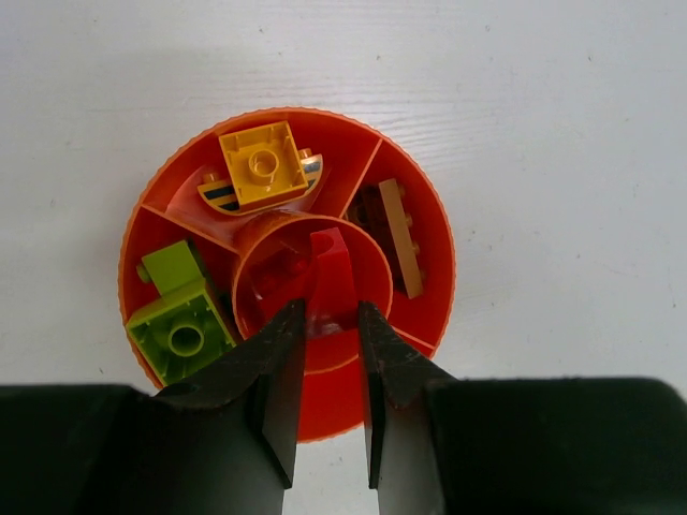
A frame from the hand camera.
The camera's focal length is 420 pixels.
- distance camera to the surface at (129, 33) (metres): 0.234
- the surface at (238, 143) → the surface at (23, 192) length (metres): 0.140
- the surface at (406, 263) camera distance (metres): 0.217
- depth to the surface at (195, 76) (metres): 0.247
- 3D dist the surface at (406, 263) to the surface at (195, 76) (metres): 0.166
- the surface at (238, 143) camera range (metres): 0.184
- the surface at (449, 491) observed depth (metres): 0.035
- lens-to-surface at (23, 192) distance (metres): 0.230
